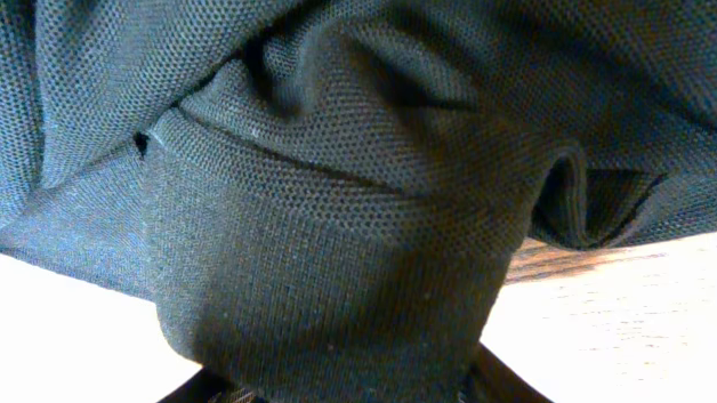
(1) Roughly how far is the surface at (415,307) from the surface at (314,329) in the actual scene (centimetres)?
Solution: 1.7 cm.
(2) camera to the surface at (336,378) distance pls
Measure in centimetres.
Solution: 6.5 cm.
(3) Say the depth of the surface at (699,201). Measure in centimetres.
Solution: 7.5 cm.
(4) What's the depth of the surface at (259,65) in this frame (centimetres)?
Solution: 7.0 cm.
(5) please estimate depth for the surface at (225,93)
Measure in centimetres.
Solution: 6.6 cm.
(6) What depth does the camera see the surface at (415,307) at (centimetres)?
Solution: 6.1 cm.
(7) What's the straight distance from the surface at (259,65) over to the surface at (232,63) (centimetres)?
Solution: 0.5 cm.
